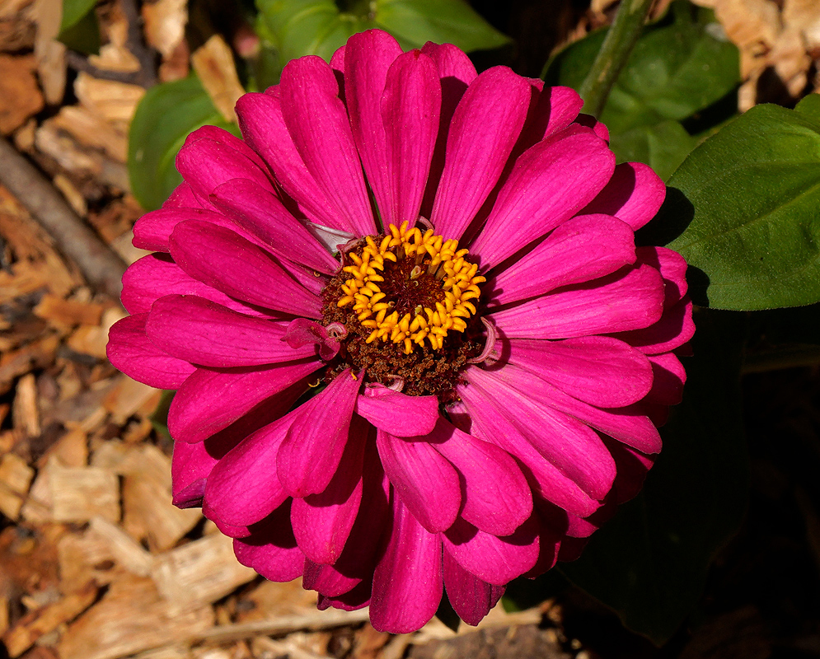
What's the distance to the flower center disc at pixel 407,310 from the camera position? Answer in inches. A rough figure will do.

Maybe 6in.

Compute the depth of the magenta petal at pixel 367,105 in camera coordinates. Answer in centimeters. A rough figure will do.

Somewhere near 15cm.

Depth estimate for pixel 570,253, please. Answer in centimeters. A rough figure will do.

Roughly 15cm.

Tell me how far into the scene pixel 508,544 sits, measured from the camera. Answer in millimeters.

144mm or so.

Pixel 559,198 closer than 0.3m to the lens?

Yes.

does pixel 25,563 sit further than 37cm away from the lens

No.

